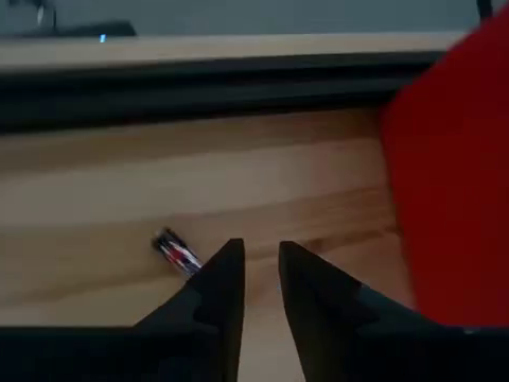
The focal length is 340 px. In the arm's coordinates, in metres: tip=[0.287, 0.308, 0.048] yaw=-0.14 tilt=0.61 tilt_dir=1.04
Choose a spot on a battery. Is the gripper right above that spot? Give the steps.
Battery: at (175, 253)
Where the gripper would land: (227, 258)
Offset right in the image ≈ -0.022 m
Offset up in the image ≈ 0.002 m
Image right, in the arm's axes = (cos(yaw), sin(yaw)) = (cos(-0.14), sin(-0.14)) = (0.990, -0.140)
Image up, in the arm's axes = (-sin(yaw), cos(yaw)) = (0.140, 0.990)
Move = offset right · image right + offset up · image up = -0.022 · (0.990, -0.140) + 0.002 · (0.140, 0.990) = (-0.021, 0.005) m
Target = tip + move = (0.287, 0.308) + (-0.021, 0.005) = (0.266, 0.313) m
Distance to move = √((-0.021)² + 0.005²) = 0.022 m
Lined up (within 0.02 m)? 0.022 ≥ 0.02, so no
